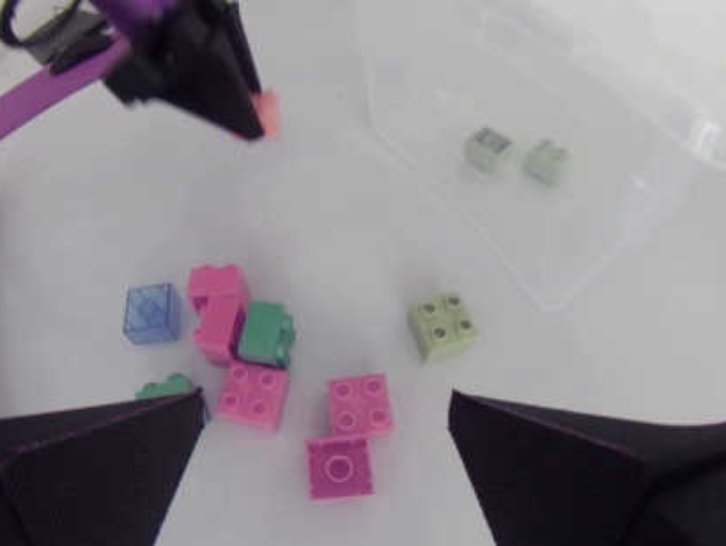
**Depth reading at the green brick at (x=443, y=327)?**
~219 mm

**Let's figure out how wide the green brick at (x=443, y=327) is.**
~34 mm

